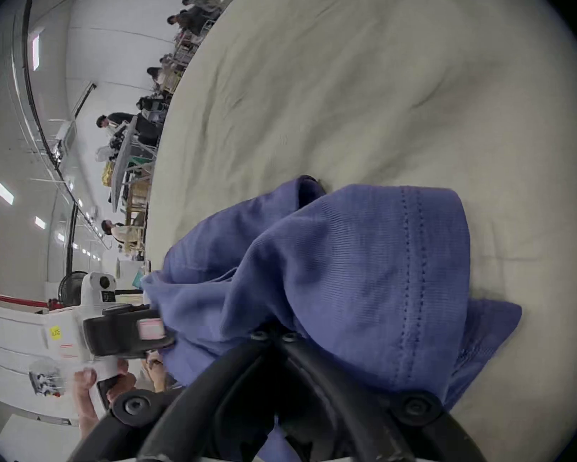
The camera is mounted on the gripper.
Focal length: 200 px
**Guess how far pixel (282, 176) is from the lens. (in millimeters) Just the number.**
130

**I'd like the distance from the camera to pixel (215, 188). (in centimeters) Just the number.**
20.3

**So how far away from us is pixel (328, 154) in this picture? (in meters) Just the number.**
0.104

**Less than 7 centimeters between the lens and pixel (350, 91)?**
No.

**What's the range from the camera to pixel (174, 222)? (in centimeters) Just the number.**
35.2

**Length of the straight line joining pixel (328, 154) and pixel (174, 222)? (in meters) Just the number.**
0.349

